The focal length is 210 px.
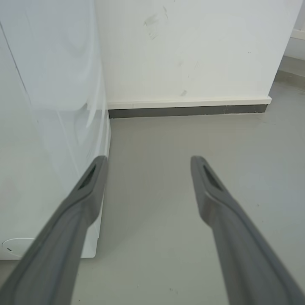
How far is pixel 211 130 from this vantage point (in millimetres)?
853

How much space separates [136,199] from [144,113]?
43.8cm

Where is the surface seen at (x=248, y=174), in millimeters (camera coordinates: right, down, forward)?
(312, 70, 685)

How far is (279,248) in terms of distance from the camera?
0.505 meters

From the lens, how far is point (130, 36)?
0.724 meters

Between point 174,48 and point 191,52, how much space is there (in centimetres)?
6.4

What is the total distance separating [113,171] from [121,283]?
334 mm

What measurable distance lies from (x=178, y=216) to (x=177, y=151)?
0.260m

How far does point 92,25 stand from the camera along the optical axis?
570 millimetres

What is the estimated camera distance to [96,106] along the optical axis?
553 mm

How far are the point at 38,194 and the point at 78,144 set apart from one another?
108 mm

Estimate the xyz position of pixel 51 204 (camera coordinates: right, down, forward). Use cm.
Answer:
(-15.4, 7.9, 31.1)

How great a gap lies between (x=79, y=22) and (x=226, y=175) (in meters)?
0.579

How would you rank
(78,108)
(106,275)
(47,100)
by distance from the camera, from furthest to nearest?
(106,275), (78,108), (47,100)

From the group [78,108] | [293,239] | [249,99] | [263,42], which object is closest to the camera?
[78,108]

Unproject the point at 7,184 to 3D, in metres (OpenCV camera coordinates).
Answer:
(-0.193, 0.042, 0.270)

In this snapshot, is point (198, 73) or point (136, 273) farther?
point (198, 73)

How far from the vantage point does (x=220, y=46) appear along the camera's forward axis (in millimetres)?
764

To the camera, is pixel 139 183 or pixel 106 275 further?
pixel 139 183

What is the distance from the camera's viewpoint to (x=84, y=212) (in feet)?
0.264

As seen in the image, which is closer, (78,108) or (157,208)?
(78,108)

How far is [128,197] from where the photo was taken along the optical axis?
2.009 feet

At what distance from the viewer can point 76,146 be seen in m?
0.351
